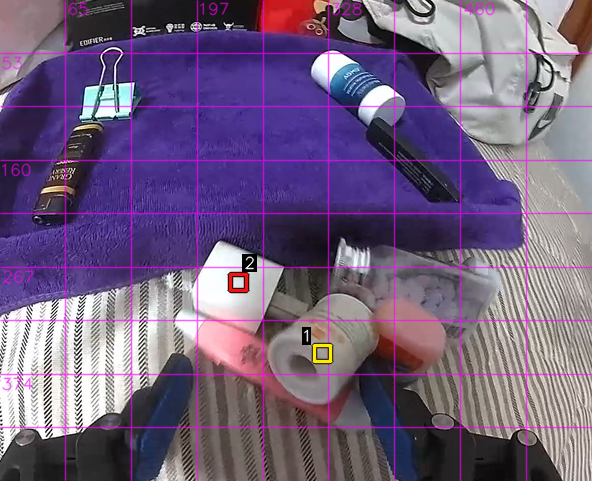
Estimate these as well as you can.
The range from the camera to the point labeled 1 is nine centimetres.
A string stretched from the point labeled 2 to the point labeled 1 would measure four centimetres.
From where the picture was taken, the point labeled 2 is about eleven centimetres away.
